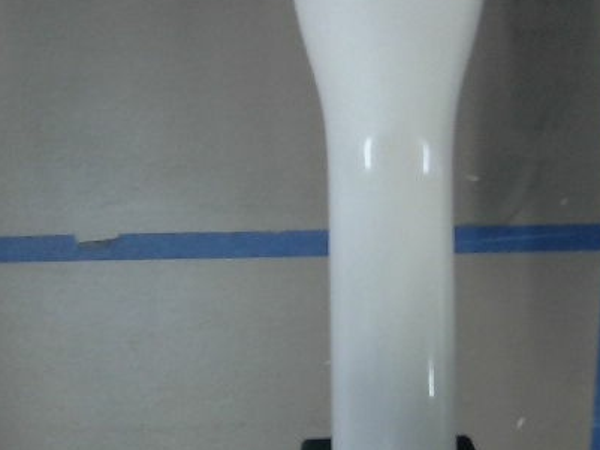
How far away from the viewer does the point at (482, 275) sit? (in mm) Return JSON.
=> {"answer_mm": 239}
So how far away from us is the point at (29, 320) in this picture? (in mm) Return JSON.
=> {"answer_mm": 262}
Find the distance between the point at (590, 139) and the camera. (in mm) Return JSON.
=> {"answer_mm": 222}
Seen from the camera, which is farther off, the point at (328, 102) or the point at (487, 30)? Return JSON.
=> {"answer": "point at (487, 30)"}
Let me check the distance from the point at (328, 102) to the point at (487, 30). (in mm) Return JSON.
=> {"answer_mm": 114}
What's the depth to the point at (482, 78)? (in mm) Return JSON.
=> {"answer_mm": 220}
